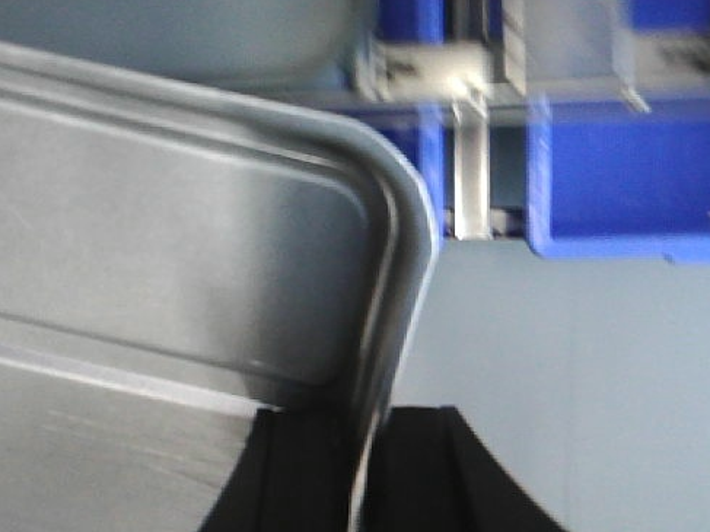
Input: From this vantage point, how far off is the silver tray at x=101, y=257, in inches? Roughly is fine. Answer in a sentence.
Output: Relative to the camera, the silver tray at x=101, y=257 sits at a depth of 5 inches.
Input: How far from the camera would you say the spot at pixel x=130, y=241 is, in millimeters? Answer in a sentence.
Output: From the lens, the spot at pixel x=130, y=241 is about 128 millimeters away.
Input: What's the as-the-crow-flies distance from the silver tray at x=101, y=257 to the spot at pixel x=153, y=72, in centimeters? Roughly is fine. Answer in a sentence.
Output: In the real scene, the silver tray at x=101, y=257 and the spot at pixel x=153, y=72 are separated by 18 centimeters, point to point.
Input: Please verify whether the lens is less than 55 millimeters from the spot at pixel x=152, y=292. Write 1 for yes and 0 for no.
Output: 0
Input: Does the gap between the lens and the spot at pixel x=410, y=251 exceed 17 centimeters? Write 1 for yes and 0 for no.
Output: 0
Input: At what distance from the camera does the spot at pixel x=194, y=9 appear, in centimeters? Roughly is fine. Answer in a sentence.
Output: The camera sees the spot at pixel x=194, y=9 at a depth of 29 centimeters.
